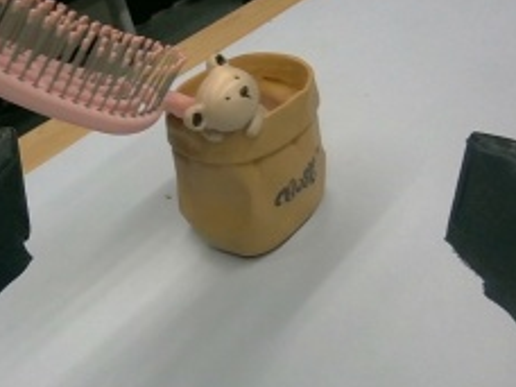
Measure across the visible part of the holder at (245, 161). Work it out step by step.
True size ≈ 7.5 cm
Edge pixels: (175, 163), (322, 148)
Size in the image = √((322 − 175)² + (163 − 148)²) = 148 px
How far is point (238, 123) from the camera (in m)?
0.204
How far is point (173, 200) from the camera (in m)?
0.310
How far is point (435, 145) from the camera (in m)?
0.294
